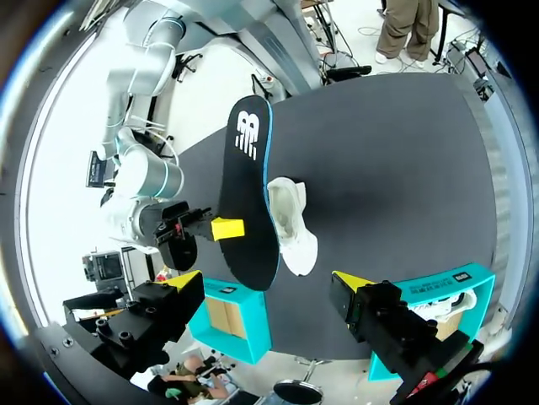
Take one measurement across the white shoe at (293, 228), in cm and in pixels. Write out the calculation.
Actual size: about 28.4 cm
Endpoints: (282, 177), (304, 275)
Size in pixels = sqrt((304 - 282)^2 + (275 - 177)^2) = 100 px
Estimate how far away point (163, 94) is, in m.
2.682
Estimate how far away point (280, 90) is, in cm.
105.6
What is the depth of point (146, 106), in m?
2.620
